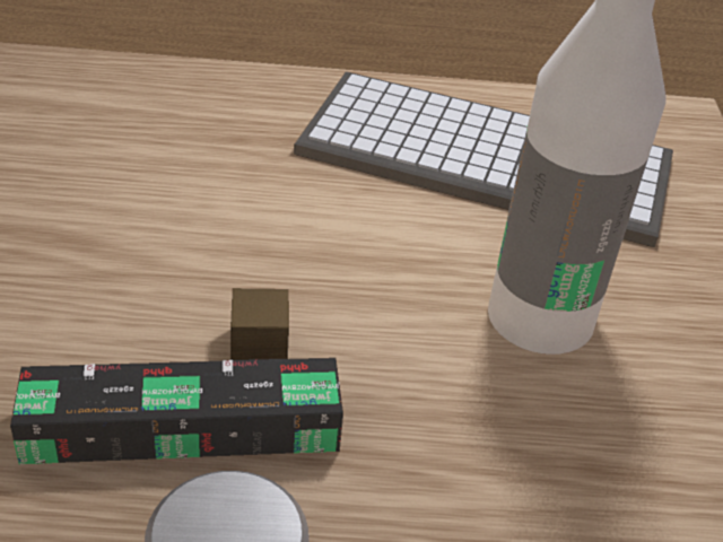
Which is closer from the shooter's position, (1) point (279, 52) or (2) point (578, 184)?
(2) point (578, 184)

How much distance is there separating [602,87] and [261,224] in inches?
11.99

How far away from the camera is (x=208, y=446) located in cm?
60.0

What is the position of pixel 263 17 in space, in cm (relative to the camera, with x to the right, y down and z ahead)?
(-25.0, -64.8, 260.4)

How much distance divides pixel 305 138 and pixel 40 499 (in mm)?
386

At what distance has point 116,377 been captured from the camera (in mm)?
601

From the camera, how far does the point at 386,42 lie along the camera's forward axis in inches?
100.60

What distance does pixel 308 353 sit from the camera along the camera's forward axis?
67.8cm

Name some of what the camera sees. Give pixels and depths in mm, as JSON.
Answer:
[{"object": "keyboard", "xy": [446, 146], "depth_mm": 849}, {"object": "box", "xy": [176, 410], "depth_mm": 586}, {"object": "cube", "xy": [259, 324], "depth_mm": 643}]

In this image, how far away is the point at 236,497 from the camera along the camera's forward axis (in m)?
0.545

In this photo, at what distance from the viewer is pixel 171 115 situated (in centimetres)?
88.2

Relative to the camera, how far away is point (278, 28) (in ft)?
8.414

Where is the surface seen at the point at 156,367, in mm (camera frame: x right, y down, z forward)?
(-123, 58, 610)

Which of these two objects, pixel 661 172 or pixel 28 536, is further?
pixel 661 172

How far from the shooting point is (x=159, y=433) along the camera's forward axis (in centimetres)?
58.7

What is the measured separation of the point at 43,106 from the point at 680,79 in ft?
6.542

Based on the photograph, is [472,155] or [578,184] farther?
[472,155]

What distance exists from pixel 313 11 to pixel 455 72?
0.442m
